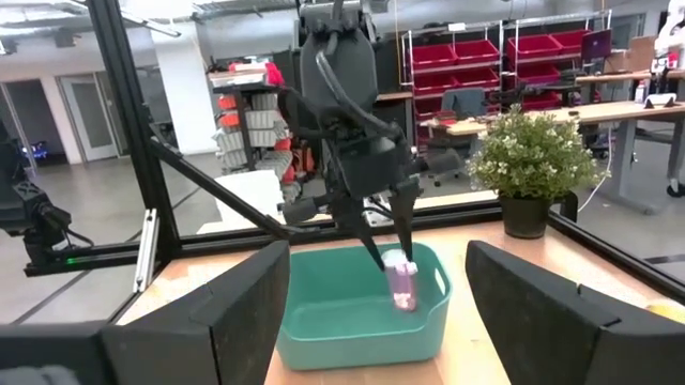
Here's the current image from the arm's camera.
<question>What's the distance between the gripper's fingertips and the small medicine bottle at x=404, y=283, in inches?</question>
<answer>13.3in</answer>
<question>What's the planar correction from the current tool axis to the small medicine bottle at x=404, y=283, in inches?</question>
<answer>right by 2.5in, then down by 7.8in</answer>
